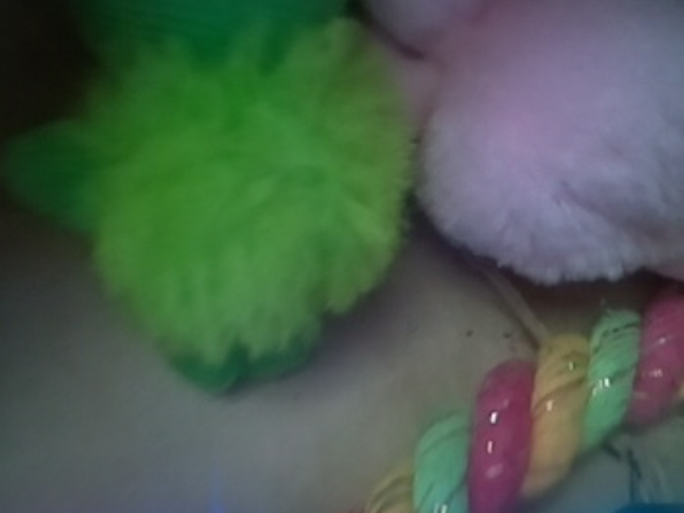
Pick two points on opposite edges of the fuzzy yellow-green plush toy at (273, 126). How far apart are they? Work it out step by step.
Physical span ≈ 4.3 cm
Edges: (47, 126), (405, 126)
Apparent span = 405 - 47 = 358 px
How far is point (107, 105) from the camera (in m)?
0.069
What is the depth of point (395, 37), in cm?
8.1
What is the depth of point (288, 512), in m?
0.103
